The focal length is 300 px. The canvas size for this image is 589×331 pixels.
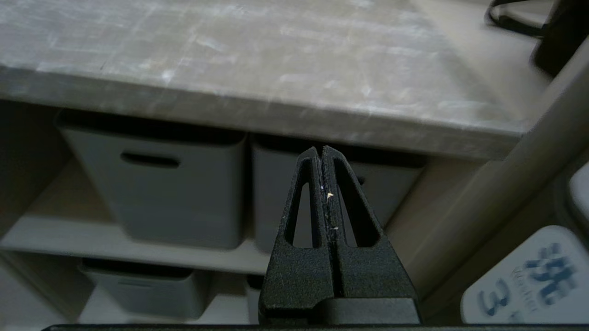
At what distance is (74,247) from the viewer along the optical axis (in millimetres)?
559

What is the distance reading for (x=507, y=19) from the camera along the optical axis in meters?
0.51

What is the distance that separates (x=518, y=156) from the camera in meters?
0.29

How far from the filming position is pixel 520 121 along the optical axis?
0.29 metres

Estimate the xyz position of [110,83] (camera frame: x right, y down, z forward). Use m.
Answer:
(-0.160, -0.072, 0.251)

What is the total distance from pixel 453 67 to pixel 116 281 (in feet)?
2.53

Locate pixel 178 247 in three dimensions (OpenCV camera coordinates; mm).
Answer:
(-235, 157, 587)

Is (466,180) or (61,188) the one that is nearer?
(466,180)

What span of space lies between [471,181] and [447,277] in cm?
17.2

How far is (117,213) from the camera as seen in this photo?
0.51 m

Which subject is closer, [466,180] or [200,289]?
[466,180]

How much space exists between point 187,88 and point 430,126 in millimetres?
217

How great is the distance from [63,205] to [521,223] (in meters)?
0.79

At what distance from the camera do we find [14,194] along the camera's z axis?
1.808ft

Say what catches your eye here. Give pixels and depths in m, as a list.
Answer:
- tubs [156, 183]: 0.440 m

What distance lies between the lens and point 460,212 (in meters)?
0.36

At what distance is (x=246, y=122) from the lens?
0.27 metres

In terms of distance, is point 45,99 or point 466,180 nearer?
point 45,99
